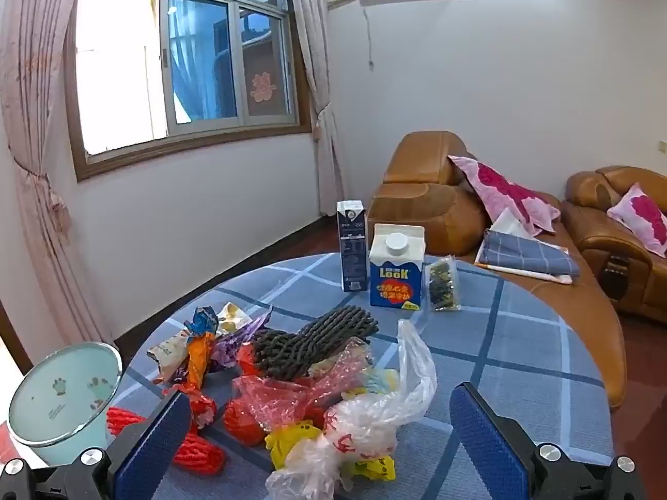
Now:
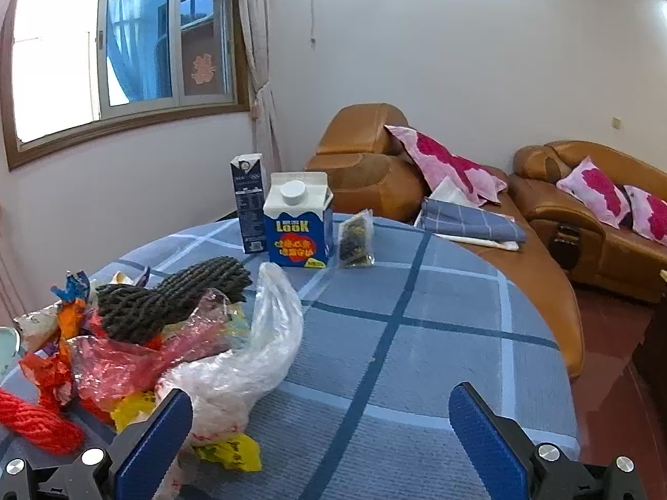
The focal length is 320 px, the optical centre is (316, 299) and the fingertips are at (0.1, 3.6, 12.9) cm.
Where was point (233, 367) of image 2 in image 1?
[397, 405]
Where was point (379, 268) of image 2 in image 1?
[464, 312]
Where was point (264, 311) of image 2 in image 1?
[405, 360]
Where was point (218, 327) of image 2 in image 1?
[358, 368]
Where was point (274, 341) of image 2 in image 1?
[419, 385]
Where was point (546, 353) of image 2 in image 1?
[594, 390]
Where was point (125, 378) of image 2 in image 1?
[284, 411]
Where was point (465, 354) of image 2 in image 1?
[535, 390]
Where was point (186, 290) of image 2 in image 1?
[330, 336]
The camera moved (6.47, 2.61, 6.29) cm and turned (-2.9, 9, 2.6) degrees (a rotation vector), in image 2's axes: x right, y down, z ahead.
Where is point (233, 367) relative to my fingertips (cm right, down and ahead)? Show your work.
Same point in image 1: (397, 405)
Lens distortion: too large to triangulate
Depth ≈ 15.2 cm
Right of the camera ≈ -4.1 cm
Down from the camera ≈ 3.4 cm
Offset = (right, down, depth) - fingertips = (-4.1, 3.4, 15.2) - (0.1, 3.6, 12.9) = (-4.2, -0.2, 2.3) cm
Between the fingers? no
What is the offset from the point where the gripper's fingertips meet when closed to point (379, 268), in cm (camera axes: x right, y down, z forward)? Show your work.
Same point in image 1: (464, 312)
Lens distortion: too large to triangulate
Depth ≈ 37.7 cm
Right of the camera = (x - centre x) · depth / focal length = (379 - 316) · 37.7 / 320 = 7.4 cm
Down from the camera = (y - centre y) · depth / focal length = (268 - 299) · 37.7 / 320 = -3.7 cm
Offset = (right, down, depth) - fingertips = (7.4, -3.7, 37.7) - (0.1, 3.6, 12.9) = (7.3, -7.3, 24.8) cm
Between the fingers? no
